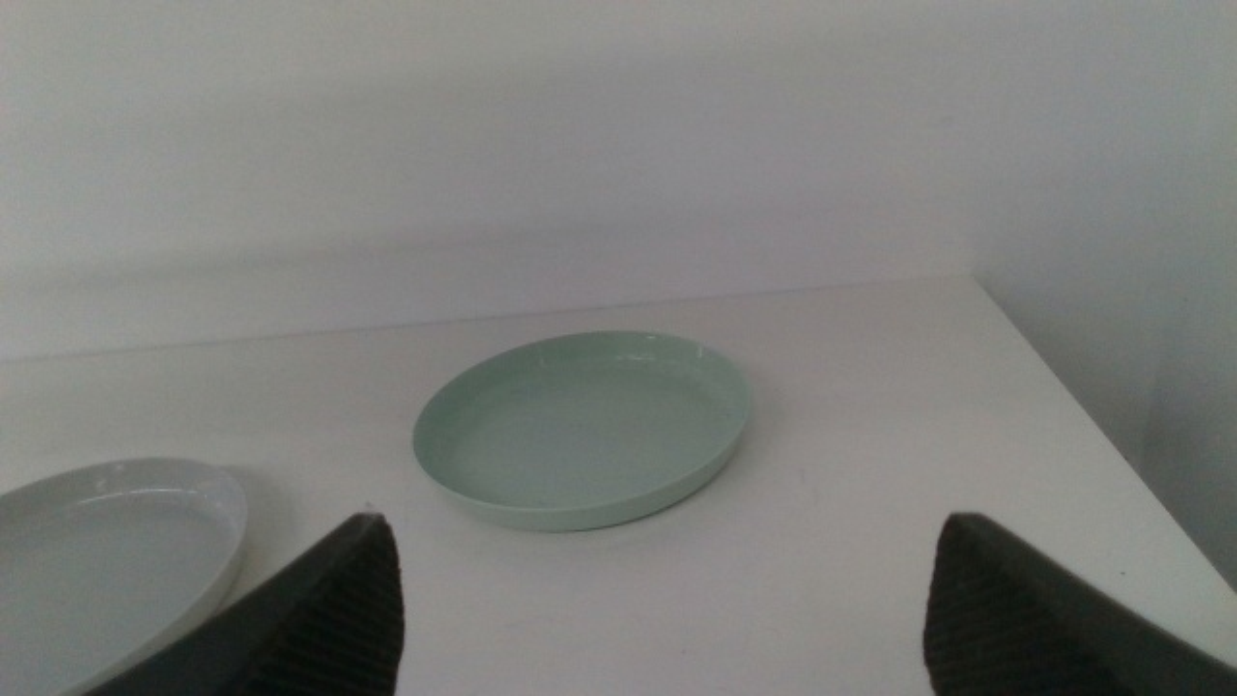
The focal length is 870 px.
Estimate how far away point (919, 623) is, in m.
0.336
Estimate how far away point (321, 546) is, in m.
0.105
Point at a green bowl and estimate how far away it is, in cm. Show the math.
Position in the image: (584, 426)
Endpoints: (420, 464), (750, 398)
Size in the image = sqrt((750 - 420)**2 + (464 - 398)**2) = 337 px
Physical size ~ 17.9 cm
Depth = focal length * physical size / size in the image = 870 * 17.9 / 337 = 46.2 cm
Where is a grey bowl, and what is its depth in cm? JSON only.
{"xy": [107, 551], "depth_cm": 43.5}
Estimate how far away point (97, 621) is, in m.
0.388
